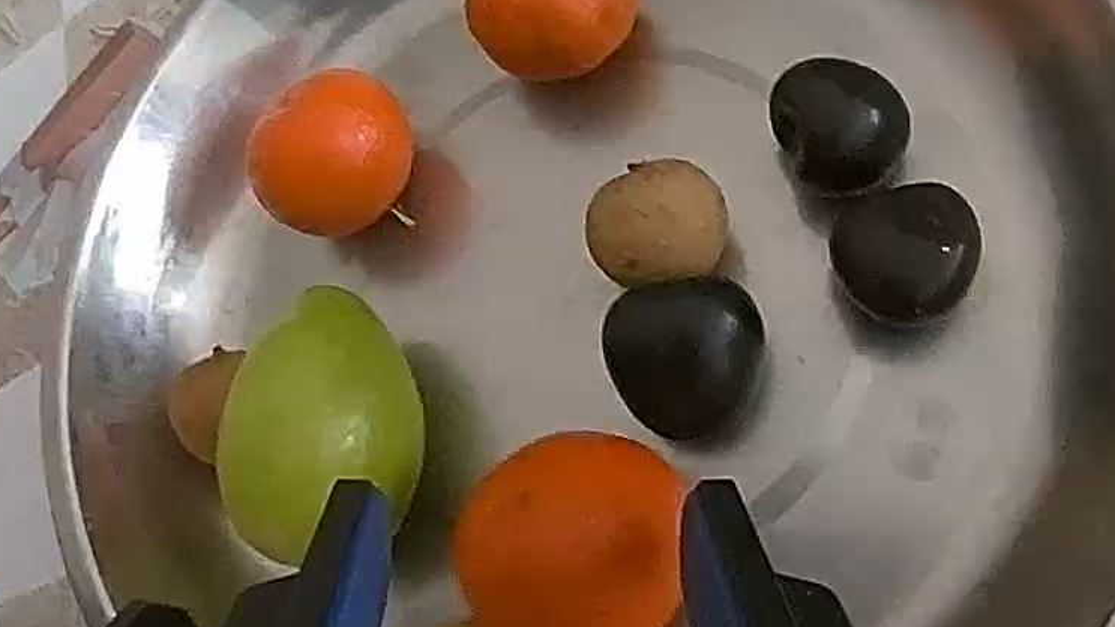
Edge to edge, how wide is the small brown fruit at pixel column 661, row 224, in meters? 0.026 meters.
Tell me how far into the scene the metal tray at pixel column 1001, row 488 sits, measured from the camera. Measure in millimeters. 141 millimeters.
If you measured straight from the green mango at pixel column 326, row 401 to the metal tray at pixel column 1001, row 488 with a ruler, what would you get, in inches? 4.7 inches.
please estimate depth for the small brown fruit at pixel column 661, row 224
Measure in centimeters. 15.6 centimeters.
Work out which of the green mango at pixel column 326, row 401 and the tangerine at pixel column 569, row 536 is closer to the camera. The tangerine.
